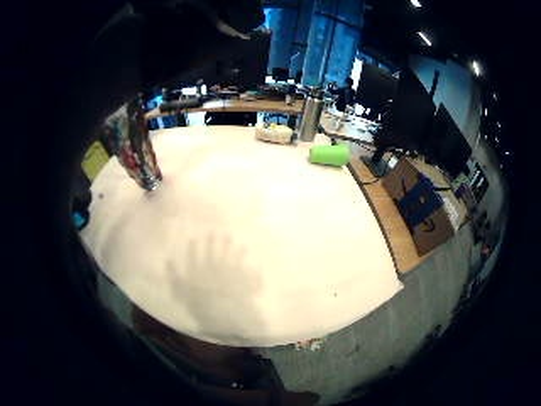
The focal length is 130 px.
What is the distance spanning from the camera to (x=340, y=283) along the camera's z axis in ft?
0.645

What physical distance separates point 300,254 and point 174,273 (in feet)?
0.819

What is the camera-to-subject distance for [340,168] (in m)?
0.465

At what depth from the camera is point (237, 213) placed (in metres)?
0.289

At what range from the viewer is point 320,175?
1.374 ft

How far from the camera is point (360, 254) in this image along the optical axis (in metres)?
0.239

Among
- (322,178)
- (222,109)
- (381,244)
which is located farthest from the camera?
(222,109)

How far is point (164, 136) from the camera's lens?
0.541m

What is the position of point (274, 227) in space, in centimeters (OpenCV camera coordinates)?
(0.3, 9.3, 27.6)

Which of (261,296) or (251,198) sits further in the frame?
(251,198)

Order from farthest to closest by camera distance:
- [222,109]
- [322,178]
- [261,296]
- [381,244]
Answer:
[222,109] → [322,178] → [381,244] → [261,296]

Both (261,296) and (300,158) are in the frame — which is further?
(300,158)

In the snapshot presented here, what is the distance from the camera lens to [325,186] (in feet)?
1.254

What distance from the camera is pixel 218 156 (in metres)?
0.433

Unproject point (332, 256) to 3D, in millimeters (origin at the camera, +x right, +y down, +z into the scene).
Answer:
(123, 149, 237)

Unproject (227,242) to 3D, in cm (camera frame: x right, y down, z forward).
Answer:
(-9.2, 11.6, 24.0)

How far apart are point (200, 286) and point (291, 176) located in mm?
354

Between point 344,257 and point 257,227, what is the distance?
19.9cm

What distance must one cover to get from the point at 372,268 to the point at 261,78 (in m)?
1.409

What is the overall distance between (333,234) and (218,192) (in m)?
0.303

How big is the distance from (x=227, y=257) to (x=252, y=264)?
0.164 feet

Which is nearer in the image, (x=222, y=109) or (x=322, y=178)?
(x=322, y=178)

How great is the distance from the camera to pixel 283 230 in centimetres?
27.2
